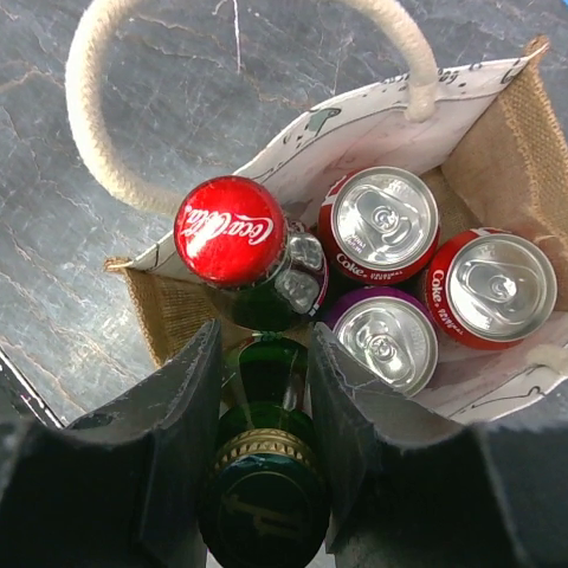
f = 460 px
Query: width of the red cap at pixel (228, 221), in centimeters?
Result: 3cm
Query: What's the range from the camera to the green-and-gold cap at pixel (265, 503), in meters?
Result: 0.09m
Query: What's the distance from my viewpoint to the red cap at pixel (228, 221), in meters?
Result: 0.11m
